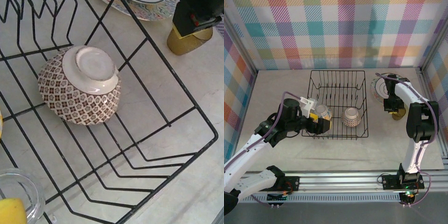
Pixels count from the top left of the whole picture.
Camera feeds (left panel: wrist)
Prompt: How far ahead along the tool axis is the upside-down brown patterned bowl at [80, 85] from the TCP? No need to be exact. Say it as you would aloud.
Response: Twenty-one centimetres.

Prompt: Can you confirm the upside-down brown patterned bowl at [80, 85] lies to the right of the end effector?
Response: No.

